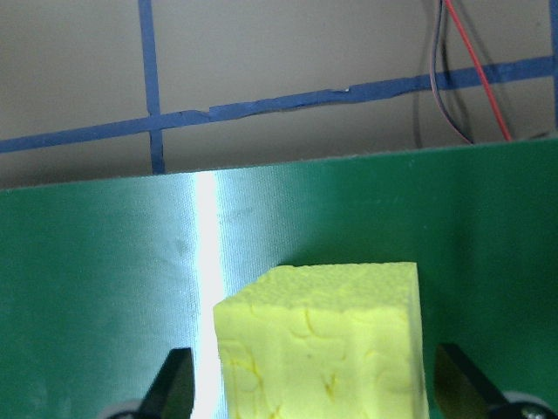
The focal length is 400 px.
**Judge whether the spot at pixel <164, 375> lies more than 6 centimeters away from the camera.**
yes

**The spot at pixel <97, 151>: how much farther than the block near <323, 341>? Measure in cm.**
16.5 centimeters

**Work out how much farther the spot at pixel <114, 236> lies from the camera than the spot at pixel <244, 350> does. Measure in cm.**
7.4 centimeters

**Please compute the straight-line distance between the block near <323, 341> and the spot at pixel <164, 375>. Measure in cm.**
5.0 centimeters

